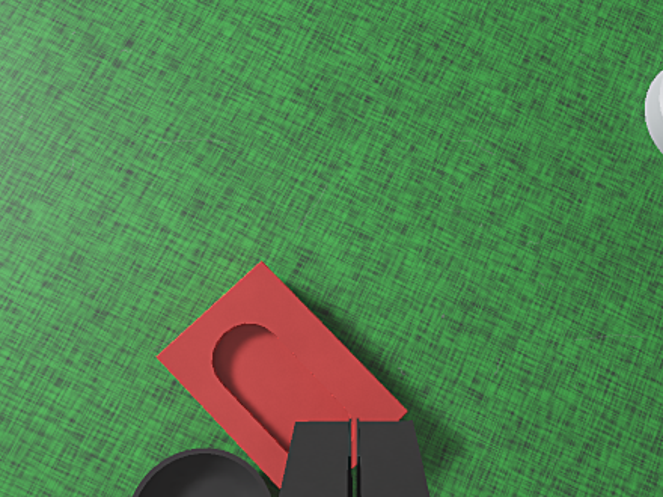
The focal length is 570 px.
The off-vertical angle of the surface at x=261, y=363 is 90°.
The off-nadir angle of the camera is 14°.
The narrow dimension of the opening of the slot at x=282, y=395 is 4 cm.
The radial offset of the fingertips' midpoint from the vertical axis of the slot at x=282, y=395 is 3 cm.
